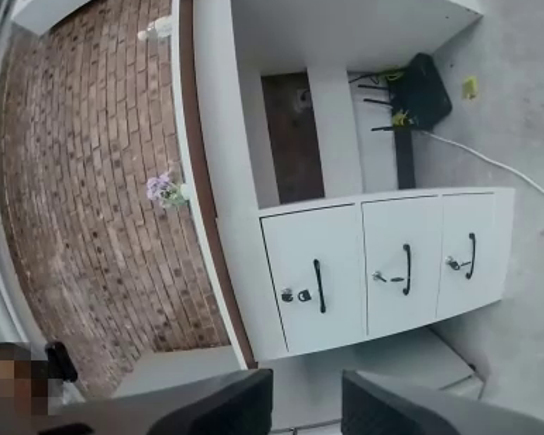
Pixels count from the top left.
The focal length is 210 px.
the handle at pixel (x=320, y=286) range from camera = 14.7 inches
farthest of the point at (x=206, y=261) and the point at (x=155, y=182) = The point at (x=155, y=182)
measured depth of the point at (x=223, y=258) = 15.2 inches
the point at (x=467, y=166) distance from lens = 20.6 inches
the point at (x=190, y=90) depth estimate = 13.8 inches
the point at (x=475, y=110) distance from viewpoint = 17.9 inches
